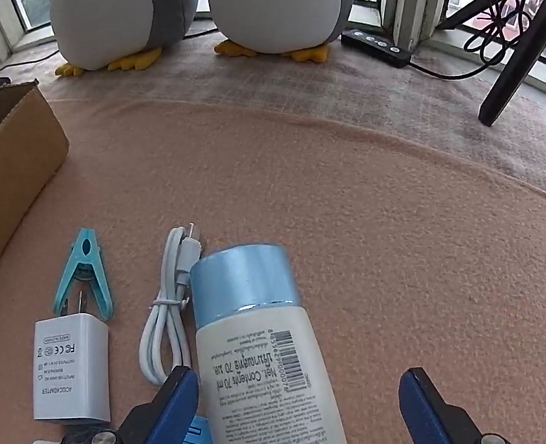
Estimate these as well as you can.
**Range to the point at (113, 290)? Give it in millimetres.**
151

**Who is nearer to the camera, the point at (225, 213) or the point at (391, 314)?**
point at (391, 314)

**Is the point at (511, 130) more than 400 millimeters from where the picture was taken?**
nope

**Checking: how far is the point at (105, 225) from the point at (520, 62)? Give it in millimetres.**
260

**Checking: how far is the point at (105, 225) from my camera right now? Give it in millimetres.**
176

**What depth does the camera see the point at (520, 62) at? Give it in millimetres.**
151

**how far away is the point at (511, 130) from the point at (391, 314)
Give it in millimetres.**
175

